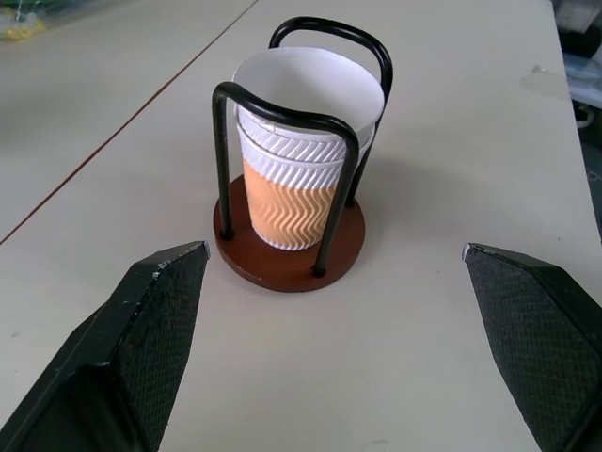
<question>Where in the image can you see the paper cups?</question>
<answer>(298,150)</answer>
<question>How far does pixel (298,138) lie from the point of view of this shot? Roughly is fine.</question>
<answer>16 cm</answer>
